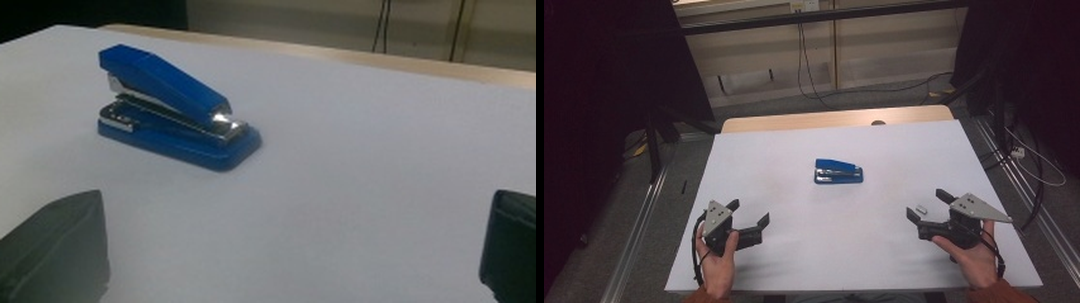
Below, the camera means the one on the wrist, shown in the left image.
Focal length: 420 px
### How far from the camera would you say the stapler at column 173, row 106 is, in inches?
Approximately 11.5in.

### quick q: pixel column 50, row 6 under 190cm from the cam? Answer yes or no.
Yes.

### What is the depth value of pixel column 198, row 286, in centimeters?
Approximately 19.3cm.

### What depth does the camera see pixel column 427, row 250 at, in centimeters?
Approximately 20.8cm.

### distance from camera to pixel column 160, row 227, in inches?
Approximately 9.1in.

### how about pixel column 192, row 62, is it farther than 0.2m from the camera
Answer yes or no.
Yes.

